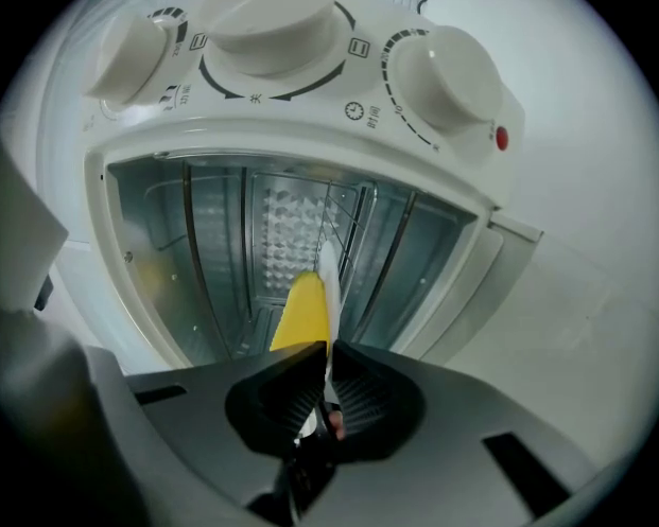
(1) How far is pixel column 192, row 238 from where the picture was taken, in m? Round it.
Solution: about 0.11 m
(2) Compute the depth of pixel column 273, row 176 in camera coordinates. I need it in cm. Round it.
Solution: about 25 cm
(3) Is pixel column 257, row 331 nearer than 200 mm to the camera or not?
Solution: no
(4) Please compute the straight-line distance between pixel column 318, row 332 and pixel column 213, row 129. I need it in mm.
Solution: about 127 mm
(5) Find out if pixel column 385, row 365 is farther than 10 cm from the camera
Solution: no
